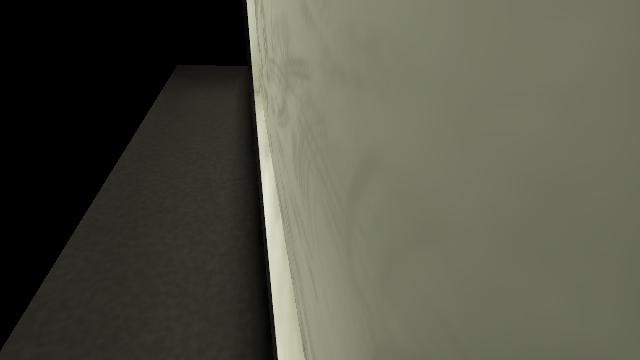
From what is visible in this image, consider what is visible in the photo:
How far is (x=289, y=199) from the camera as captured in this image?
1.460 m

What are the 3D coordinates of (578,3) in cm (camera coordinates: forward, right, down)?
(12.9, 12.7, -8.7)

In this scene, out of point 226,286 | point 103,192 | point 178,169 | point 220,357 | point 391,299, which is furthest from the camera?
point 178,169

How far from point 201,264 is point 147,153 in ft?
5.360

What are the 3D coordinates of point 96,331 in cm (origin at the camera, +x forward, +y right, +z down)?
(143.8, -121.7, 82.5)

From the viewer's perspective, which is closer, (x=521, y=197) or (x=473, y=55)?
(x=521, y=197)

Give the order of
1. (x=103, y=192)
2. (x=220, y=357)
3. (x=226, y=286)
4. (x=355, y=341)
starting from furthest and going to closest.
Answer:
(x=103, y=192) > (x=226, y=286) > (x=220, y=357) > (x=355, y=341)

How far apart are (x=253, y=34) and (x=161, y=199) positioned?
2804 mm

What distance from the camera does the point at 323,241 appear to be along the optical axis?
0.723 m

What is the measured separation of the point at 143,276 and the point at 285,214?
99.1cm

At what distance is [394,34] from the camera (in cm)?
29.1

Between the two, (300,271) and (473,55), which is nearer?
(473,55)

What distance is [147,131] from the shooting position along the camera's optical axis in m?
3.119

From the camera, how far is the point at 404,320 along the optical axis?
0.324 m

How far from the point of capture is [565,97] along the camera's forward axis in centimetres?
13.8

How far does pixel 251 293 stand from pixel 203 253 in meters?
0.484

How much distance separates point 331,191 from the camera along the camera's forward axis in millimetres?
600

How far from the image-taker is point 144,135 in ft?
9.990

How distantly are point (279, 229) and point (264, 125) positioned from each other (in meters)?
1.788

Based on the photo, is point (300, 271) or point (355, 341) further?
point (300, 271)

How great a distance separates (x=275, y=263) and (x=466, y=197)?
5.831 ft

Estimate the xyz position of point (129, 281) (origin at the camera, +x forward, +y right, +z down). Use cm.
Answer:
(167.2, -120.6, 64.3)

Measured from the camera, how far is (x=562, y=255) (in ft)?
0.479
